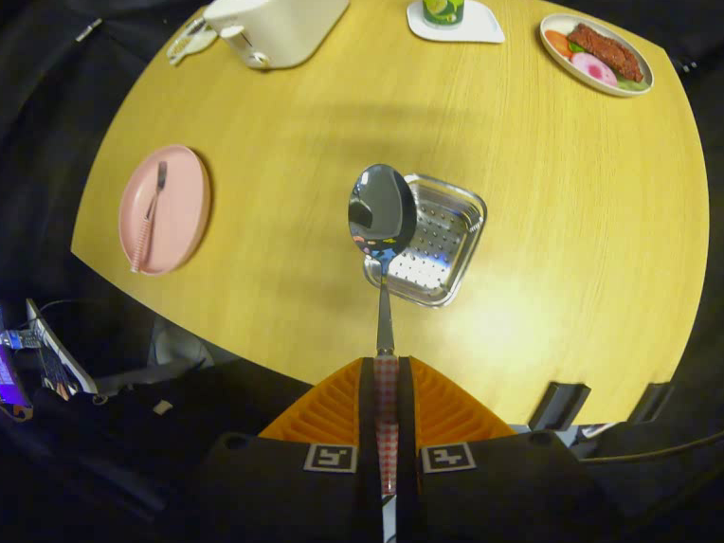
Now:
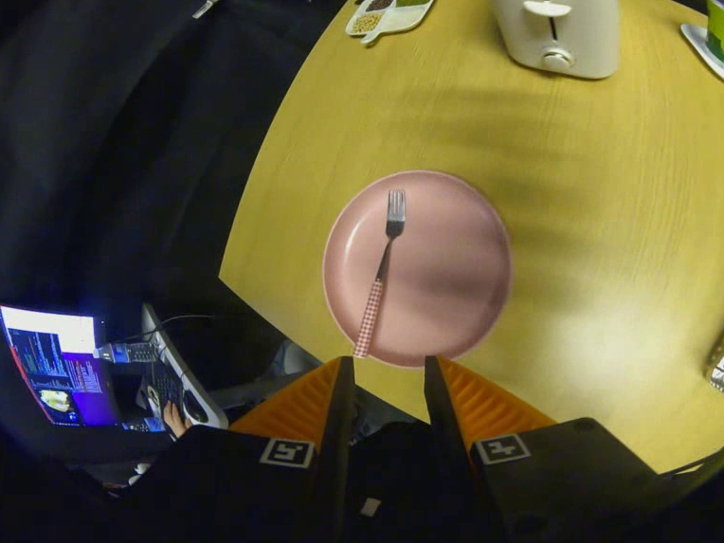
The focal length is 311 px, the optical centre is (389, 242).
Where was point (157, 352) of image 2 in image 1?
[40, 338]
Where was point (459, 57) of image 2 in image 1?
[220, 67]
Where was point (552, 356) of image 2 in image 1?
[238, 263]
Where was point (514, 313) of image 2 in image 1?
[213, 234]
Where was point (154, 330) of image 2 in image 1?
[36, 317]
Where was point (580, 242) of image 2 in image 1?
[251, 179]
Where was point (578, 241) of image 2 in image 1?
[250, 179]
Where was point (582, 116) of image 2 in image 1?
[273, 96]
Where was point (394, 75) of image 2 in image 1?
[181, 86]
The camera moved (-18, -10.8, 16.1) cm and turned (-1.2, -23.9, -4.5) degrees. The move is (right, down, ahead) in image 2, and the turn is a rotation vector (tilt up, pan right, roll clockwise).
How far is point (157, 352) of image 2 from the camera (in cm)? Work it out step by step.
Match in image 1: (40, 338)
Lens distortion: too large to triangulate
Depth by eye: about 63.0 cm
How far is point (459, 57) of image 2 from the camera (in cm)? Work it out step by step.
Match in image 1: (220, 67)
Lens distortion: too large to triangulate
Depth by eye: about 34.0 cm
